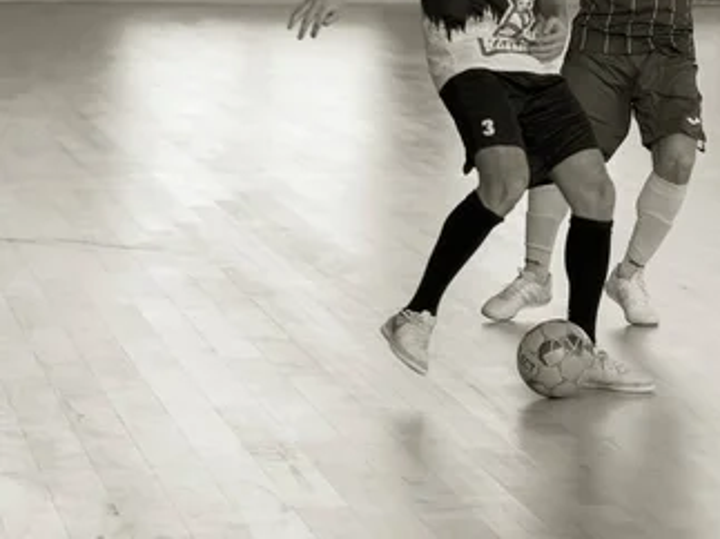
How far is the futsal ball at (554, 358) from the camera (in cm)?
765.2
